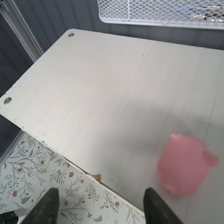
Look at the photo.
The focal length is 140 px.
Question: Determine, in the wrist camera frame, whether the TCP must shift up or down to point straight at the blurred pink pig at pixel (184, 164).
Answer: Up

Question: Is the blurred pink pig at pixel (184, 164) located on the left relative to the gripper in this image?
Answer: No

Question: Tell me the along-axis distance from the gripper's tips to the blurred pink pig at pixel (184, 164).
Answer: Approx. 0.012 m

